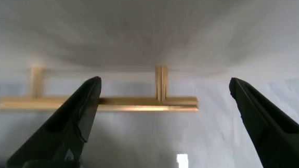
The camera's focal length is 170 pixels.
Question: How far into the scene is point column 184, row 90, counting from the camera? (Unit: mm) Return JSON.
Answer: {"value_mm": 517}

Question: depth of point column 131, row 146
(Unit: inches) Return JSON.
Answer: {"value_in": 20.6}

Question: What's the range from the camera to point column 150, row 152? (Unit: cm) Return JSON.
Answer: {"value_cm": 52.1}

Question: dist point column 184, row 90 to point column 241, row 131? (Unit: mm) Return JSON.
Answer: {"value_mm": 215}

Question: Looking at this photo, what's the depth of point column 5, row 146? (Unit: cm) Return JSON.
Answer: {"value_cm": 53.7}

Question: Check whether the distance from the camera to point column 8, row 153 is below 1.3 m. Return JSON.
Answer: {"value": true}

